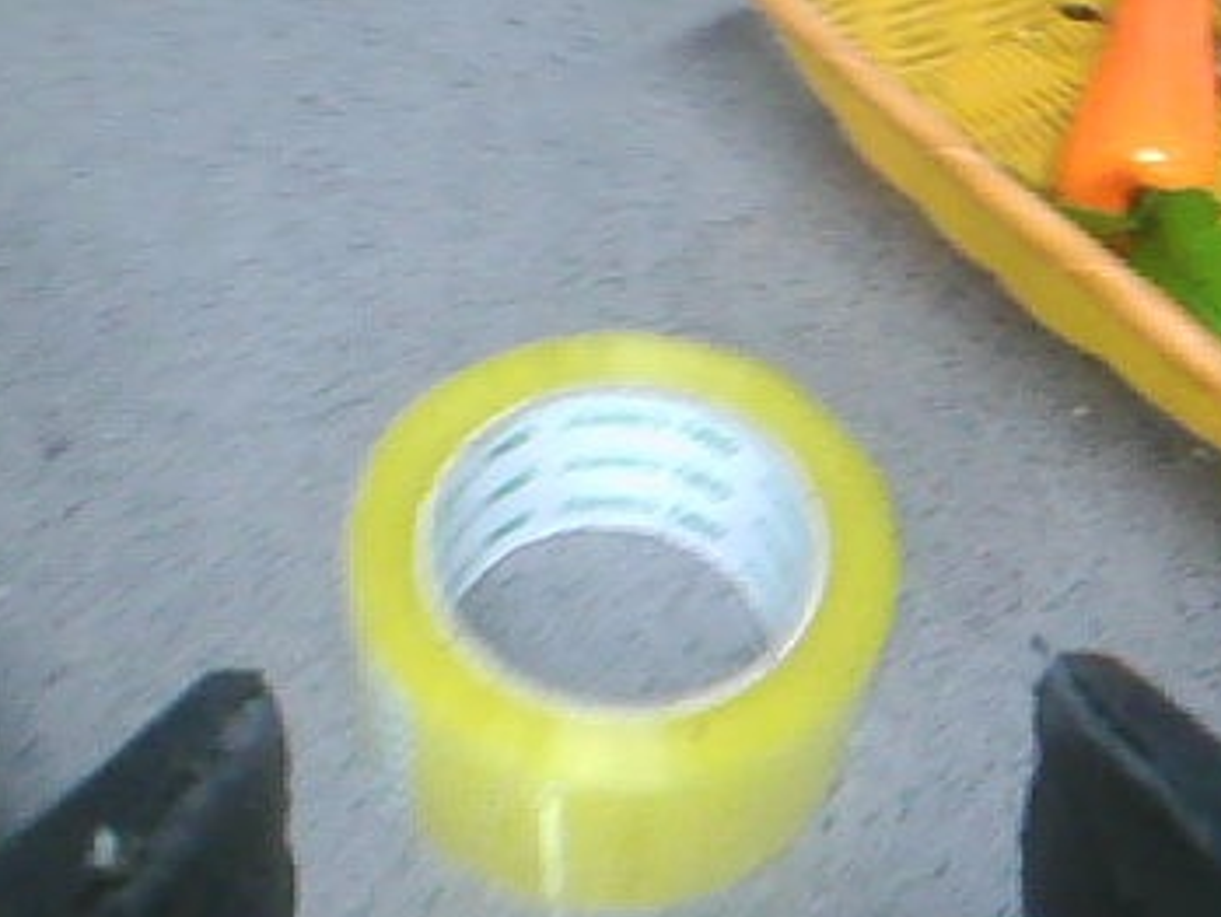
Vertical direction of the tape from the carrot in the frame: down
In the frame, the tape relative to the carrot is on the left.
